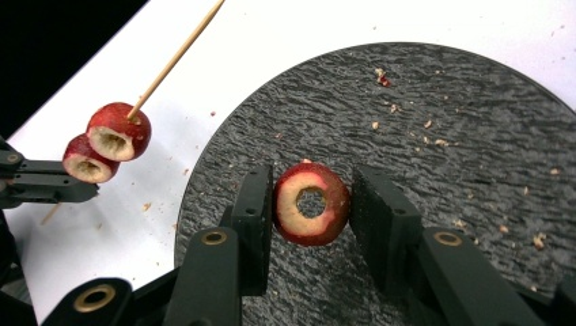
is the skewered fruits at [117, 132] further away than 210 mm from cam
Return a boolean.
false
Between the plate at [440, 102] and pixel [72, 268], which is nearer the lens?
the plate at [440, 102]
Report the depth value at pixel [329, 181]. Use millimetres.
97 mm
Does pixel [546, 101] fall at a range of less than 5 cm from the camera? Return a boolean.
false
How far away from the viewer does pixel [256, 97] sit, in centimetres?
20.6 cm
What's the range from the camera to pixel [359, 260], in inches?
5.8 in
